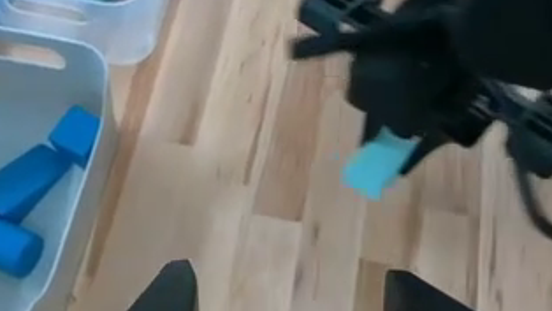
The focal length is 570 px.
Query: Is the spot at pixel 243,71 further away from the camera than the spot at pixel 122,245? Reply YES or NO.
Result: YES
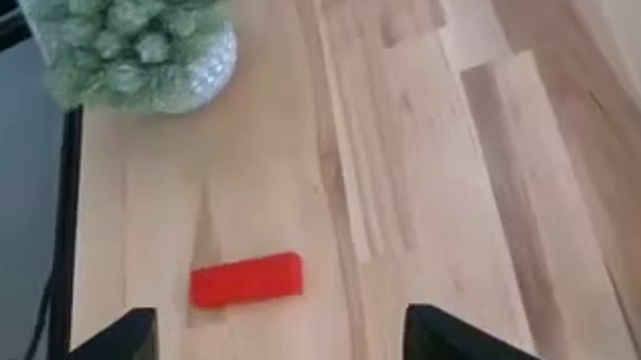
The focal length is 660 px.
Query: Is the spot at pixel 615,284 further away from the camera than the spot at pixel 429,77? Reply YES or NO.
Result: NO
